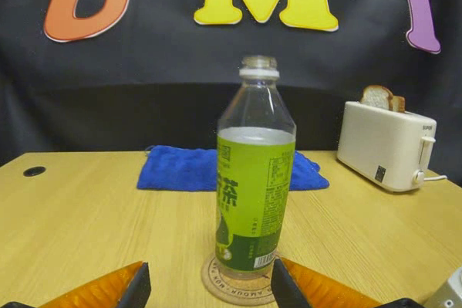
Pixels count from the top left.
Can you measure the bottle at (257,130) to the green label at (254,164)?
about 24 mm
I'd like the distance from the camera to the bottle.
about 145 mm
Jaw opening for the bottle?
about 48 mm
How far into the scene is the round cork coaster, counting from the camera?
about 178 mm
